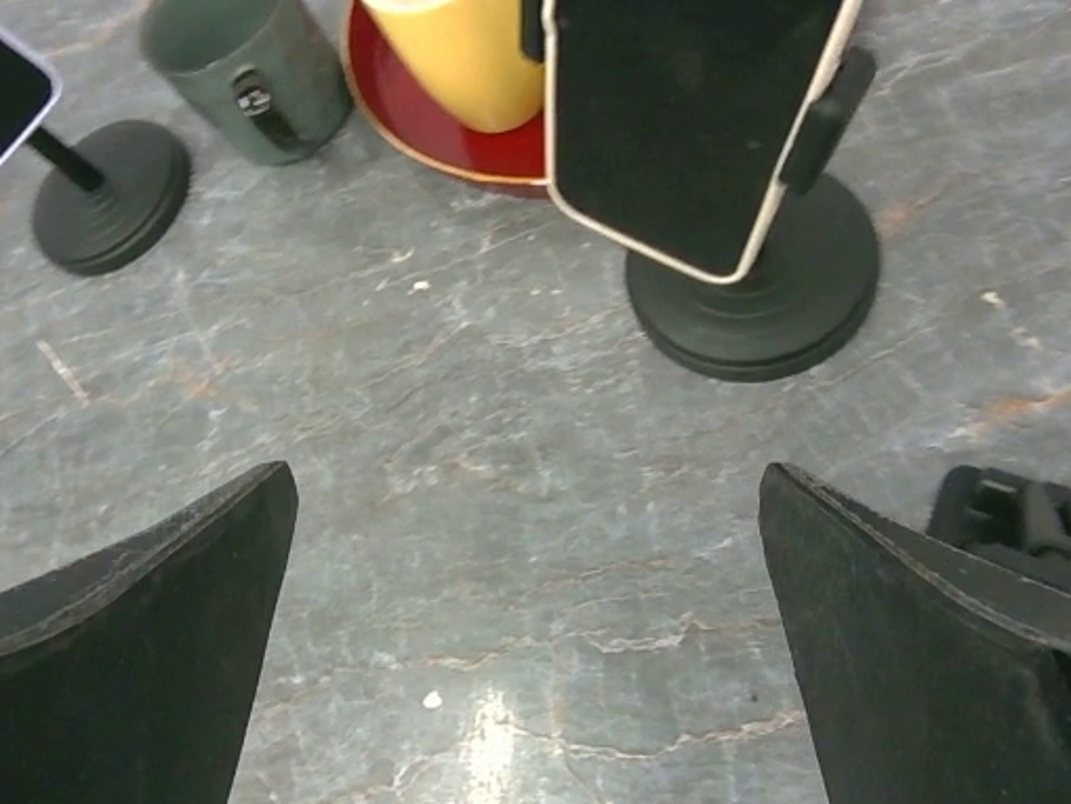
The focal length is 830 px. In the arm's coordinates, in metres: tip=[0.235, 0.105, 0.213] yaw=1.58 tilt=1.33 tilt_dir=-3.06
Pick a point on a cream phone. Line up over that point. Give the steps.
Cream phone: at (708, 51)
Spot straight below the gripper: (687, 635)
Offset right in the image ≈ 0.042 m
Offset up in the image ≈ 0.110 m
Image right, in the arm's axes = (cos(yaw), sin(yaw)) = (cos(1.58), sin(1.58)) = (-0.009, 1.000)
Image up, in the arm's axes = (-sin(yaw), cos(yaw)) = (-1.000, -0.009)
Move = offset right × image right + offset up × image up = 0.042 × (-0.009, 1.000) + 0.110 × (-1.000, -0.009) = (-0.110, 0.041) m
Goal = tip + move = (0.235, 0.105) + (-0.110, 0.041) = (0.125, 0.146) m
Distance to move = √((-0.110)² + 0.041²) = 0.117 m
Already lined up (within 0.02 m)? 0.117 ≥ 0.02, so no
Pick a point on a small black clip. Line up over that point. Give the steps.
Small black clip: at (1044, 525)
Spot straight below the gripper: (687, 635)
Offset right in the image ≈ 0.117 m
Offset up in the image ≈ 0.016 m
Image right, in the arm's axes = (cos(yaw), sin(yaw)) = (cos(1.58), sin(1.58)) = (-0.009, 1.000)
Image up, in the arm's axes = (-sin(yaw), cos(yaw)) = (-1.000, -0.009)
Move = offset right × image right + offset up × image up = 0.117 × (-0.009, 1.000) + 0.016 × (-1.000, -0.009) = (-0.017, 0.117) m
Goal = tip + move = (0.235, 0.105) + (-0.017, 0.117) = (0.218, 0.222) m
Distance to move = √((-0.017)² + 0.117²) = 0.118 m
Already lined up (within 0.02 m)? 0.118 ≥ 0.02, so no
